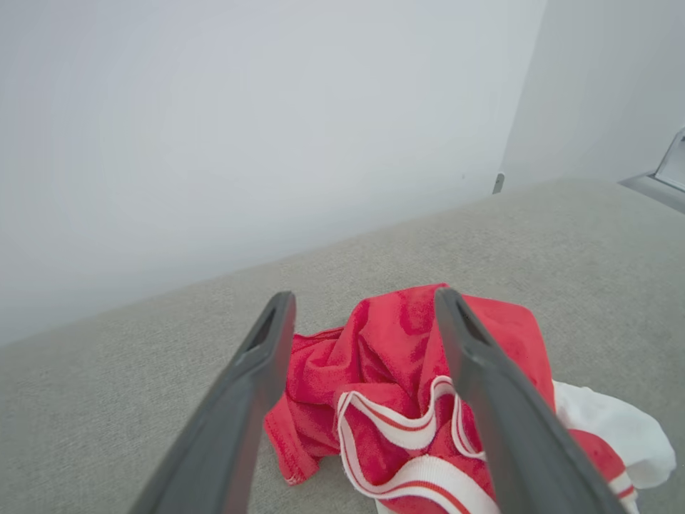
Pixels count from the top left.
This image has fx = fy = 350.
- Depth estimate for the point at 342,180, please.
[1] 2.40 m
[2] 1.14 m
[3] 0.54 m
[4] 0.26 m
- 3
- From the camera's viewpoint, is the point at 621,203 closer in than the point at 567,103?
[1] Yes
[2] No
- 1
- Tell me how far into the scene the point at 666,407 sits, measured from the camera.
[1] 0.35 m
[2] 0.25 m
- 2
- How far does the camera sit from the point at 193,196?
[1] 0.46 m
[2] 0.24 m
- 1
- Of the point at 308,185 and the point at 75,473, which has the smaller depth?
[1] the point at 75,473
[2] the point at 308,185
- 1
